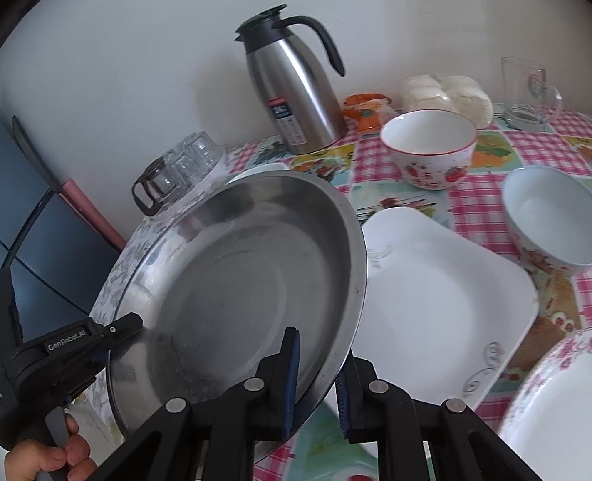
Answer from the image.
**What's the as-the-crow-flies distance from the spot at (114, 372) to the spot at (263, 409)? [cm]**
17.5 centimetres

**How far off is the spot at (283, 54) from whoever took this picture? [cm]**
33.1 centimetres

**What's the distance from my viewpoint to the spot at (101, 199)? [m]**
1.107 metres

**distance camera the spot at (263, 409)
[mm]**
67 millimetres

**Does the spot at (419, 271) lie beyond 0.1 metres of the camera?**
yes

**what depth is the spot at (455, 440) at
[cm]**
4.2 centimetres

